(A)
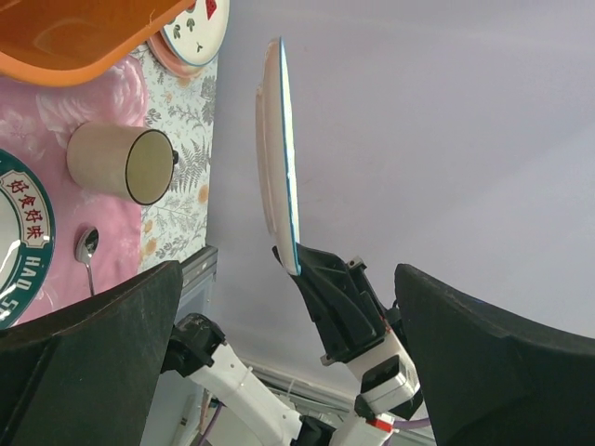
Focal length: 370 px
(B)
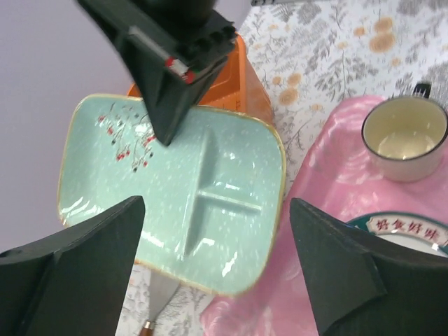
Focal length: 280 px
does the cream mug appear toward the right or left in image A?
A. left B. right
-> A
